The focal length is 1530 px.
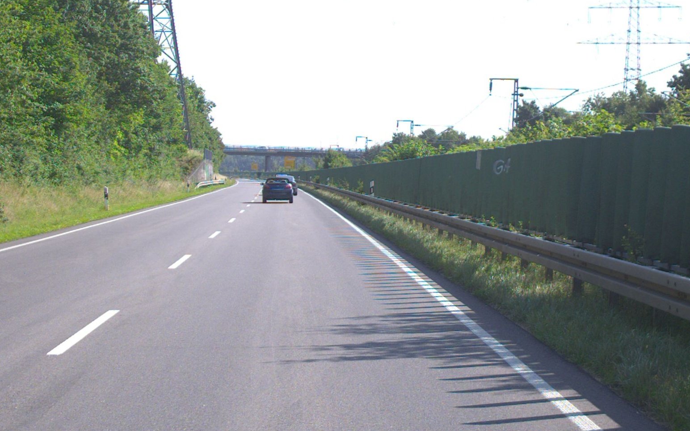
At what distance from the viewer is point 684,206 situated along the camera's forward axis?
43.2ft

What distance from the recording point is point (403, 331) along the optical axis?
15.0 m

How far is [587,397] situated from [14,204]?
34.2 m

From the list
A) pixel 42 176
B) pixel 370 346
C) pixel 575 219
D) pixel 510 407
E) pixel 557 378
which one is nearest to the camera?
pixel 510 407

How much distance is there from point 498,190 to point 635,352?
14.1 meters

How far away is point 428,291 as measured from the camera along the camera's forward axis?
19.8 metres

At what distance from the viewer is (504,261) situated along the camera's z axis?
2362cm

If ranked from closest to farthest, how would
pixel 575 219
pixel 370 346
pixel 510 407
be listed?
1. pixel 510 407
2. pixel 370 346
3. pixel 575 219

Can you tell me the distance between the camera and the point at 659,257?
45.5ft

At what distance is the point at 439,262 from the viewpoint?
87.3 feet

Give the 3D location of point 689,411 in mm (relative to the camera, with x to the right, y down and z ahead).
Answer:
(2160, 1219, 9655)

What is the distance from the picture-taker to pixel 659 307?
1253 cm

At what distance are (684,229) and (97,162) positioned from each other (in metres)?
60.6

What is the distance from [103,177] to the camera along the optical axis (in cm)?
7405

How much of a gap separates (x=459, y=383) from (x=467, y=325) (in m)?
4.22

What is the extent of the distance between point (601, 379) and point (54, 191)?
48145 millimetres

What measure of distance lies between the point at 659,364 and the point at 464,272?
12.4 m

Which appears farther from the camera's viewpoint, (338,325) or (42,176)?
(42,176)

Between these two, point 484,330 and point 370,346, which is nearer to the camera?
point 370,346

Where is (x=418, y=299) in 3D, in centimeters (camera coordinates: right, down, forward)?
(90, 102, 1884)

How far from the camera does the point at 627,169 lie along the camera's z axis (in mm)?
15820

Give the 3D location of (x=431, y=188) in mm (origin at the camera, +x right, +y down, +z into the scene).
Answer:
(2245, -690, 39810)

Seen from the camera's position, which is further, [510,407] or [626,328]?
[626,328]
